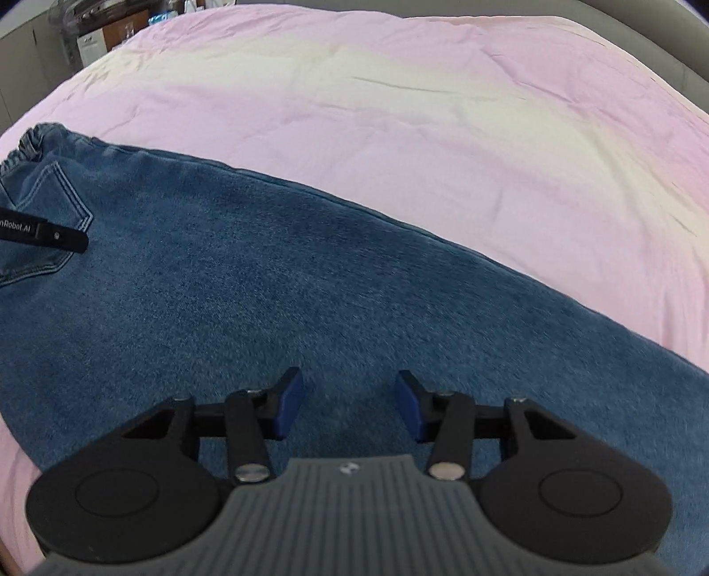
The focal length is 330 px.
Depth reading at the spot at pixel (592, 107)? Answer: 15.2 in
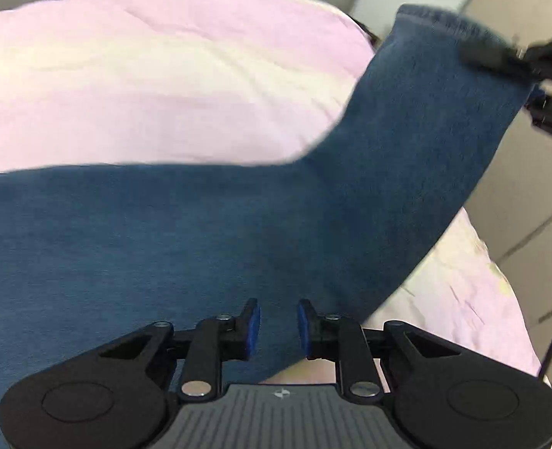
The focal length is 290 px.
Depth reading at the spot at pixel (216, 142)? Answer: 12.5 in
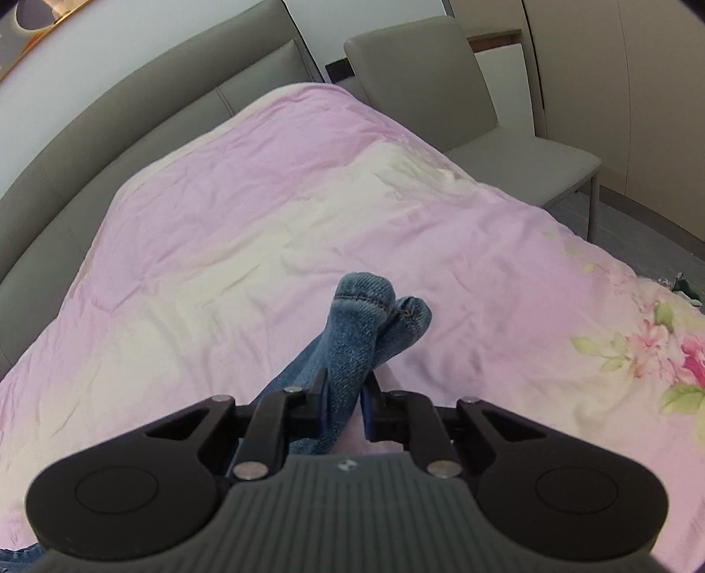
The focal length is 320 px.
Depth reading at the spot at pixel (517, 303)? Answer: 10.5 in
